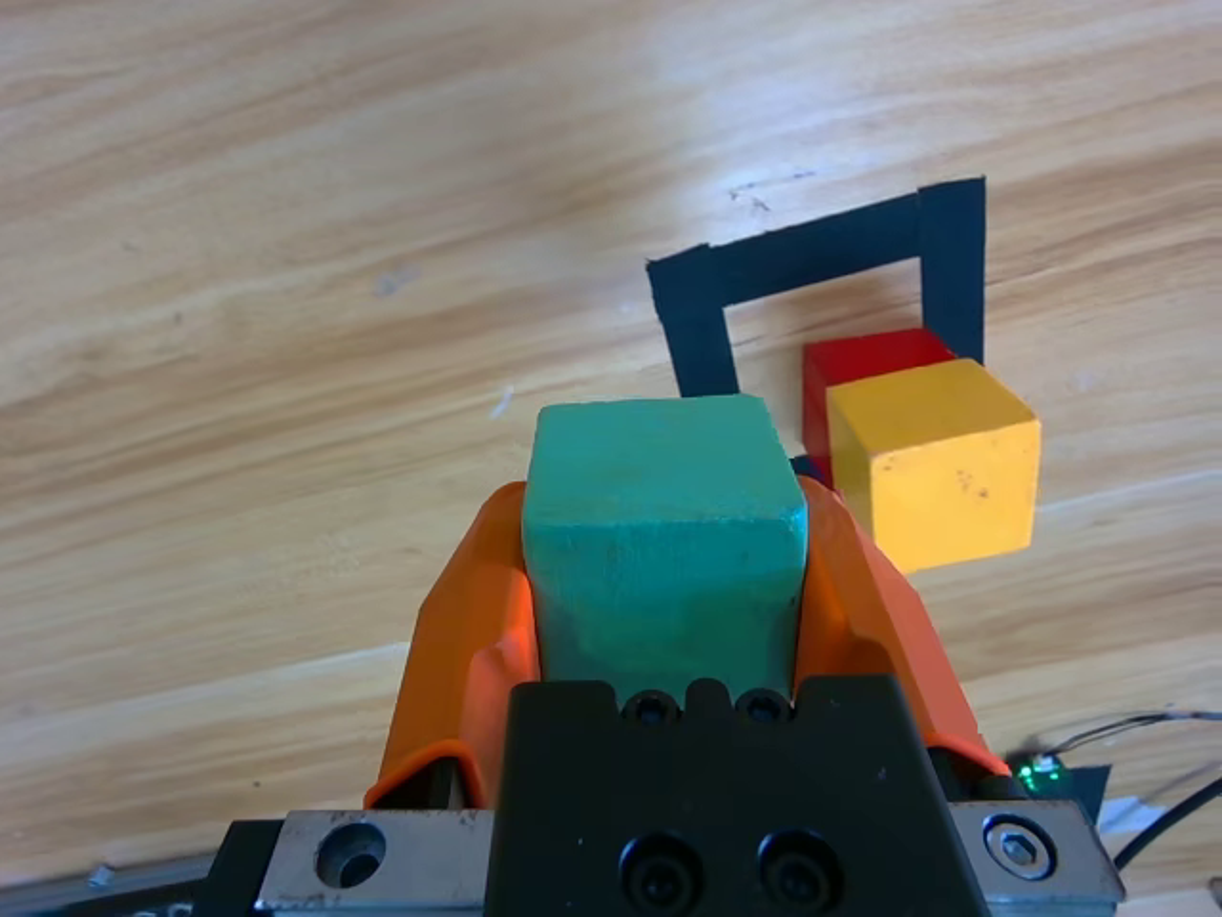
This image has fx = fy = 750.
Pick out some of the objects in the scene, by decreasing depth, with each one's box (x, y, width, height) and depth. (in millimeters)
1. red cube: [802, 329, 155, 156], 233 mm
2. yellow cube: [827, 359, 214, 214], 179 mm

